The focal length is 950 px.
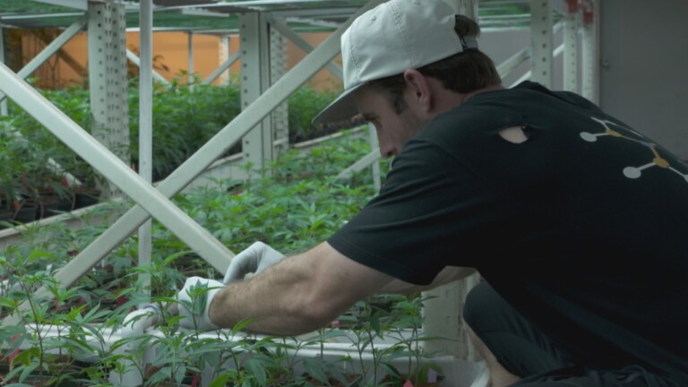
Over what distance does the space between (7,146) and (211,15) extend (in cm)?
163

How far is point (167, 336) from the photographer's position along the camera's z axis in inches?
79.2

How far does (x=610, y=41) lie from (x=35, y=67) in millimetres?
5526

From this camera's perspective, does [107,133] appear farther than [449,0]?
Yes

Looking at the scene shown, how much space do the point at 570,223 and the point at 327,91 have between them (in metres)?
8.79

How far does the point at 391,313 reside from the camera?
2.47 meters

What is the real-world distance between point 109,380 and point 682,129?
7465 mm

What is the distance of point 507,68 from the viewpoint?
17.9 feet

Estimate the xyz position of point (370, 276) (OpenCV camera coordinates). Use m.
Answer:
(0.05, 0.14, 1.62)

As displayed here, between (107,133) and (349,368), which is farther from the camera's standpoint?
(107,133)

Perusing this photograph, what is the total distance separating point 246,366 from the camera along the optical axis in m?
2.02

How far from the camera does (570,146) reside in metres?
1.66

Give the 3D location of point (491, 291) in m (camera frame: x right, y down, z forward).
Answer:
(0.36, 0.24, 2.29)

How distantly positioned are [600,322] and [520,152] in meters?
0.34

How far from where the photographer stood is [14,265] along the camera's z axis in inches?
92.5

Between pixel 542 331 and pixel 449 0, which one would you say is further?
pixel 449 0

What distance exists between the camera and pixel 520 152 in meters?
1.63

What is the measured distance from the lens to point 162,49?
15.1 metres

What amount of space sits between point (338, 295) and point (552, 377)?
0.44 meters

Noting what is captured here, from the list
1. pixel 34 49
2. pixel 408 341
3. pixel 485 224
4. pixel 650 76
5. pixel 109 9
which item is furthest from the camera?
pixel 34 49

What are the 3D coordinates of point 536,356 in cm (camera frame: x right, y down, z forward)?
(42, 36, 207)

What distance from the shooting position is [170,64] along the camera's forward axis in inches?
600

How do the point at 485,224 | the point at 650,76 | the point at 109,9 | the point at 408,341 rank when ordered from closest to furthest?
1. the point at 485,224
2. the point at 408,341
3. the point at 109,9
4. the point at 650,76
